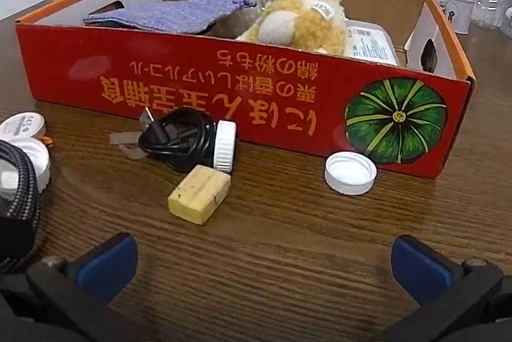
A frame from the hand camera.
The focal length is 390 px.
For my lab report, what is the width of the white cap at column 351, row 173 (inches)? It measures about 1.2 inches.
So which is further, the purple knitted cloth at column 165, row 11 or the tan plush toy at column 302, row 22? The purple knitted cloth is the more distant one.
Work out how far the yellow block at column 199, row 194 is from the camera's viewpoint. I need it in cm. Estimated at 19.9 centimetres.
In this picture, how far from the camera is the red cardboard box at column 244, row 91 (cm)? It's roughly 23.2 centimetres from the lens.
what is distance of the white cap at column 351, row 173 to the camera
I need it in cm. Looks like 22.1 centimetres.
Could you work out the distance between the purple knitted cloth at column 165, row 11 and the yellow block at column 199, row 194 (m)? Just about 0.164 metres.
